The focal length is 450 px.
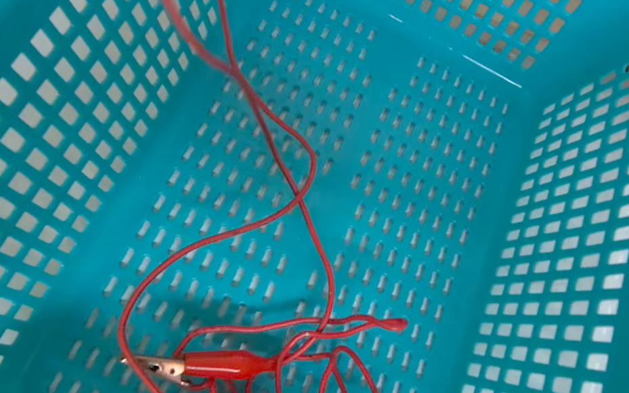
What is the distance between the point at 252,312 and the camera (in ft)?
0.762

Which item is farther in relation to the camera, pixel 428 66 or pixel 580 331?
pixel 428 66

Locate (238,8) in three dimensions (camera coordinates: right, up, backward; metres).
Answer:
(-0.044, 0.104, -0.279)

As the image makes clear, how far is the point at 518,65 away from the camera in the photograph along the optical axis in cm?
28.3

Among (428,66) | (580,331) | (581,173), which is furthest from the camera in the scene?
(428,66)

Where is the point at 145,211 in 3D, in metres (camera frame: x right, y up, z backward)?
(-0.086, -0.008, -0.240)

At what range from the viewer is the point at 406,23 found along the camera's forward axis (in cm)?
29.4

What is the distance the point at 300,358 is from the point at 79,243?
117 millimetres

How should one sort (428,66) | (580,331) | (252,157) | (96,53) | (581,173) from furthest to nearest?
(428,66) → (252,157) → (581,173) → (96,53) → (580,331)

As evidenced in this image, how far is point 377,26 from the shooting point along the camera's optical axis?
0.971 feet

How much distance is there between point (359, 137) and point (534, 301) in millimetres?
127

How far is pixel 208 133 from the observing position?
25.8 centimetres

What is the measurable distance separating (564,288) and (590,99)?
110 millimetres

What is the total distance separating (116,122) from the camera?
0.221 m

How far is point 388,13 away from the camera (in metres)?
0.294

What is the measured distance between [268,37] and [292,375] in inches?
7.21

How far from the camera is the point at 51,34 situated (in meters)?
0.173

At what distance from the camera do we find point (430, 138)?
27.6 cm

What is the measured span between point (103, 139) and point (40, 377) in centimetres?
10.4

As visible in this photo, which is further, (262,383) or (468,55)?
(468,55)

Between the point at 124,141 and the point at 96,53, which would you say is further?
the point at 124,141

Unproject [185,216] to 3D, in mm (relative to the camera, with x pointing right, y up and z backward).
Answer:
(-67, -11, -243)

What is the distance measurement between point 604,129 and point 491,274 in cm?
8.9
